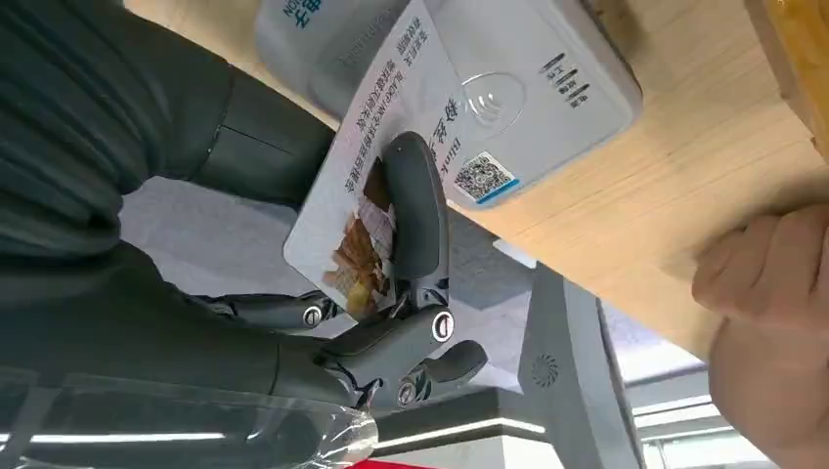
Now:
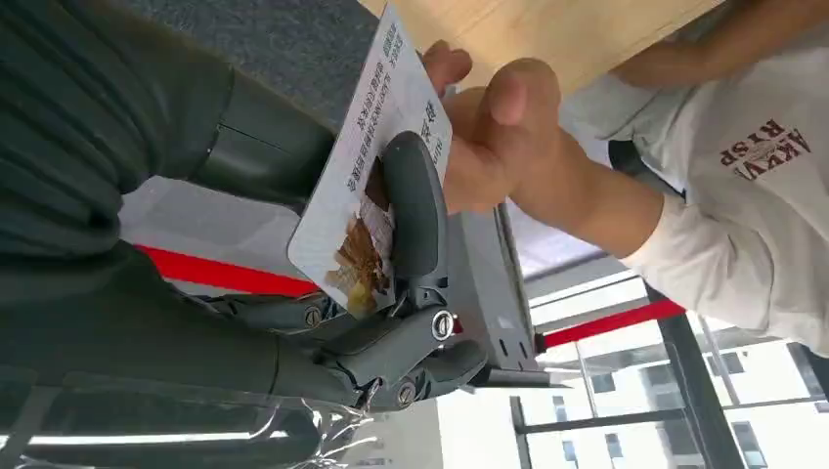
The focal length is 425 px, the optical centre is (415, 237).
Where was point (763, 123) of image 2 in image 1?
out of view
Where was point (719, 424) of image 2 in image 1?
out of view
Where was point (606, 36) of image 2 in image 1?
out of view
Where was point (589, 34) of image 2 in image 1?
out of view
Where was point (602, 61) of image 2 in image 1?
out of view
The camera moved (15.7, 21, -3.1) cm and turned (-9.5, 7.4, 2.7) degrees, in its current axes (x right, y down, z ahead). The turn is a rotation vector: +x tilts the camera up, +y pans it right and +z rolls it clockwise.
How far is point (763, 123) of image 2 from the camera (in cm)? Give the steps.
Match in image 1: out of view, so can't triangulate
Estimated depth ≈ 56.7 cm
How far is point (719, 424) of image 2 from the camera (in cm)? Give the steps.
Match in image 1: out of view, so can't triangulate
Estimated depth ≈ 210.6 cm
